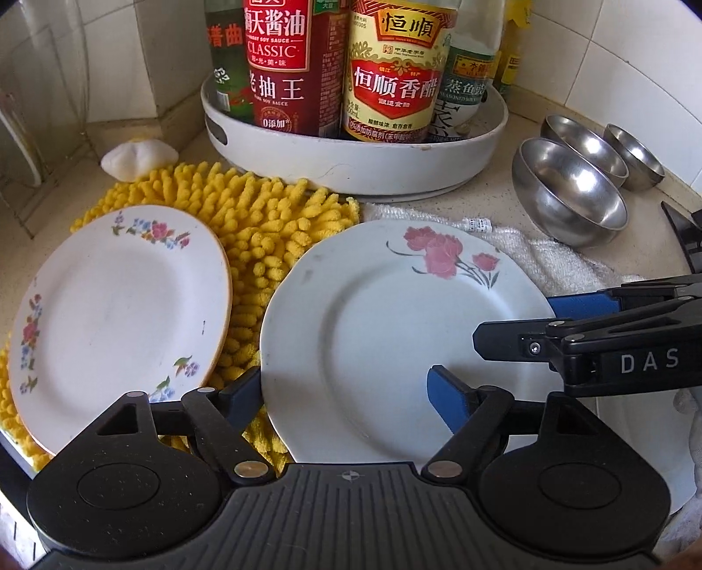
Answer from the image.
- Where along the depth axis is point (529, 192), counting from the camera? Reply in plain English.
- The depth of point (529, 192) is 21.1 centimetres.
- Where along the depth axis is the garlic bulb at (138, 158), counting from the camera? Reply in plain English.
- The depth of the garlic bulb at (138, 158) is 20.6 centimetres.
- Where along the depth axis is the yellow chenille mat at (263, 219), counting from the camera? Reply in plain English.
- The depth of the yellow chenille mat at (263, 219) is 20.4 centimetres.
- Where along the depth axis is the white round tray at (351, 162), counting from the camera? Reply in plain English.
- The depth of the white round tray at (351, 162) is 19.9 centimetres.
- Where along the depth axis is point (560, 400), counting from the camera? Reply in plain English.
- The depth of point (560, 400) is 8.2 centimetres.
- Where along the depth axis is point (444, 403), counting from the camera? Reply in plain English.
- The depth of point (444, 403) is 12.4 centimetres.
